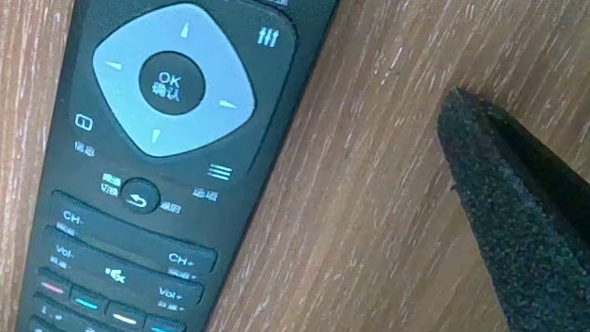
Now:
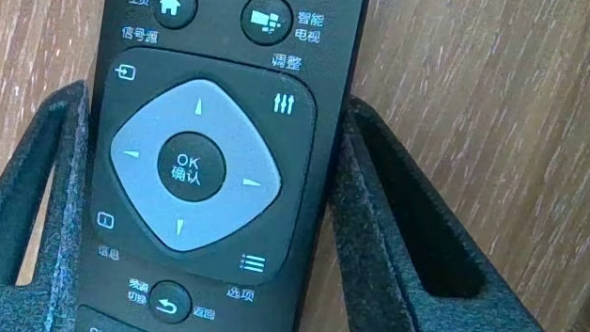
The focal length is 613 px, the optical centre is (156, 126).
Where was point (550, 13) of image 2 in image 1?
out of view
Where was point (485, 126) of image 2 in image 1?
[533, 52]
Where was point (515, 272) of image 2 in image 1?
hidden
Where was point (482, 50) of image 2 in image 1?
out of view
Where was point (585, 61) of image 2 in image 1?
out of view
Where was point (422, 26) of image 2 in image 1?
out of view
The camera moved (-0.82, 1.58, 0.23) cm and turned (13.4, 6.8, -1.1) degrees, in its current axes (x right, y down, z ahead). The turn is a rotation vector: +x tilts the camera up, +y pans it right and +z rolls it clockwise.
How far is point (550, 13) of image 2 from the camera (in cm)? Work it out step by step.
Match in image 1: out of view, so can't triangulate
Depth by eye ~ 12.0 cm
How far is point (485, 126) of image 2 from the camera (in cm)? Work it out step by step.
Match in image 1: (533, 52)
Lens distortion: small
Corrected for the turn = (533, 52) rotated by (-13.4, -6.8, 1.1) degrees = (439, 202)
Shift in y = 202 - 126 = 76 px
Pixels from centre = 202 - 126 = 76 px
Depth = (focal length * move down - pixels from centre * move ahead) / shift = (613 * 1.58 - 76 * 0.23) / 76 = (968.54 - 17.48) / 76 = 951.06 / 76 = 12.5 cm
